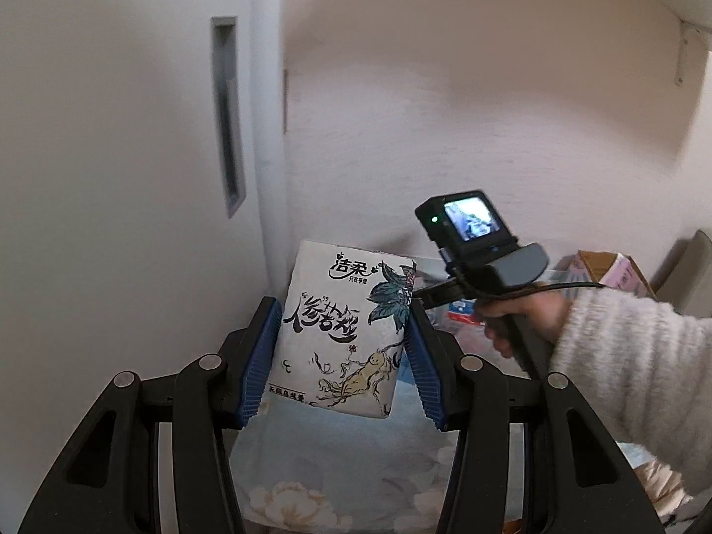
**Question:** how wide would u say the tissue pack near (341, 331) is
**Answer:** The real-world width of the tissue pack near (341, 331) is close to 4.3 centimeters.

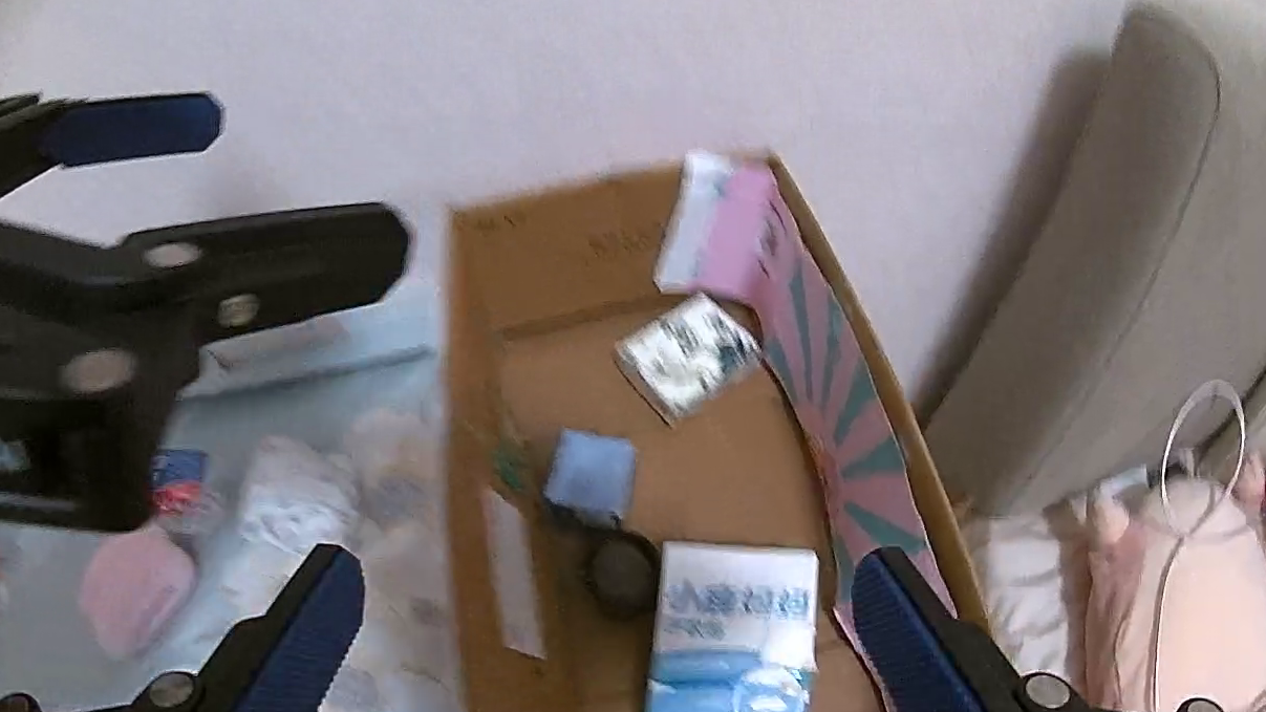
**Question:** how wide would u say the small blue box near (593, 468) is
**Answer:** The real-world width of the small blue box near (593, 468) is close to 3.6 centimeters.

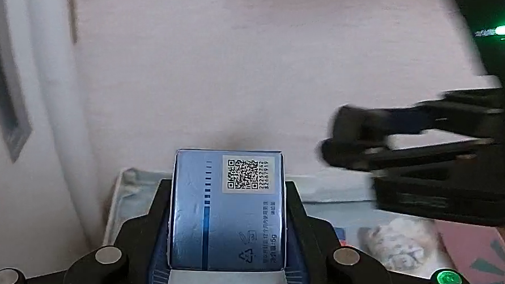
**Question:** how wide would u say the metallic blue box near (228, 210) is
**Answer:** The real-world width of the metallic blue box near (228, 210) is close to 3.4 centimeters.

